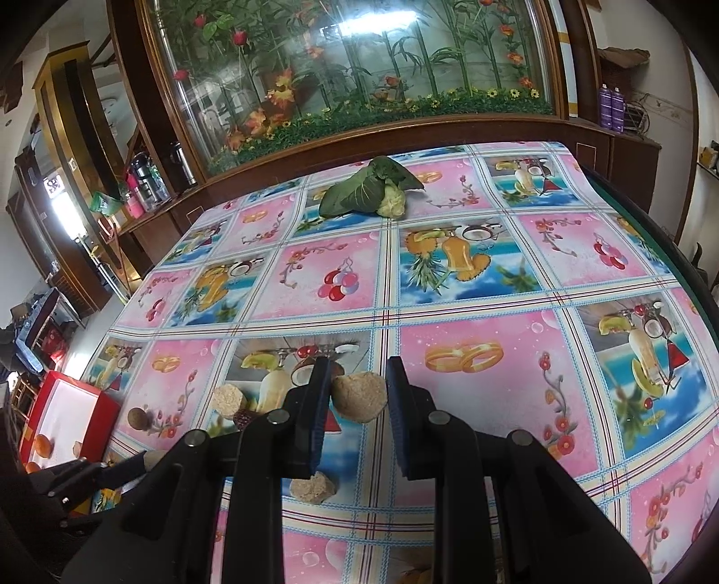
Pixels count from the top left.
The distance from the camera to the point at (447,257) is 25 centimetres.
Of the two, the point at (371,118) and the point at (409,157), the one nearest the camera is the point at (409,157).
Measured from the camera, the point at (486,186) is 34 centimetres away.
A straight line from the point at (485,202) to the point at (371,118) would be 95 centimetres long.
